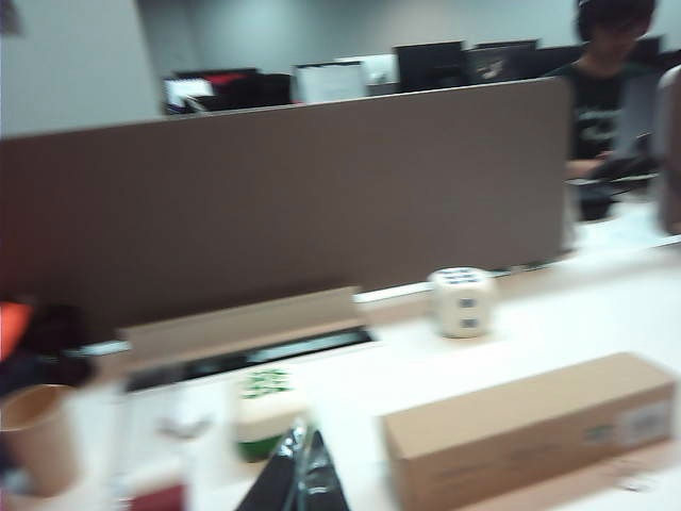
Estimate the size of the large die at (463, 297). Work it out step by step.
Real size ≈ 10.1 cm
Endpoints: (460, 269), (469, 336)
Apparent size = √((469 - 460)² + (336 - 269)²) = 68 px
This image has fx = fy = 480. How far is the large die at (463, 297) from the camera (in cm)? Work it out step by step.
Distance from the camera = focal length × real size / apparent size = 480 × 10.1 / 68 = 71.3 cm
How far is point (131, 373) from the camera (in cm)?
70.1
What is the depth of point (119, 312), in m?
0.75
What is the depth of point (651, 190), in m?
1.34
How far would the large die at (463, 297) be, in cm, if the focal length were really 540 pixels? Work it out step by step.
Distance from the camera = focal length × real size / apparent size = 540 × 10.1 / 68 = 80.2 cm
